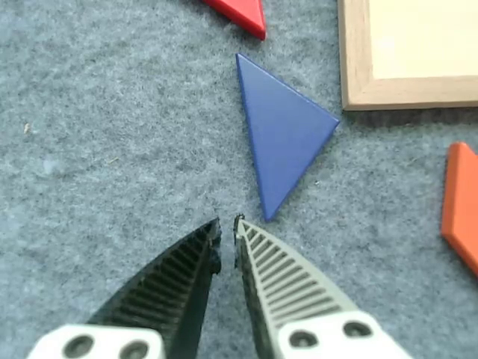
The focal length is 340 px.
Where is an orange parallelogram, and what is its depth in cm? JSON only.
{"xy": [460, 205], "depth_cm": 12.1}
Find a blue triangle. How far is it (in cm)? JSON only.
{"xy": [291, 127], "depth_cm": 12.6}
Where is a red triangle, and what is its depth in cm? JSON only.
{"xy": [246, 13], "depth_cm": 12.9}
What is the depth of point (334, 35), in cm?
13.6
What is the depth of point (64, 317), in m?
0.134
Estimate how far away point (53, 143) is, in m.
0.139
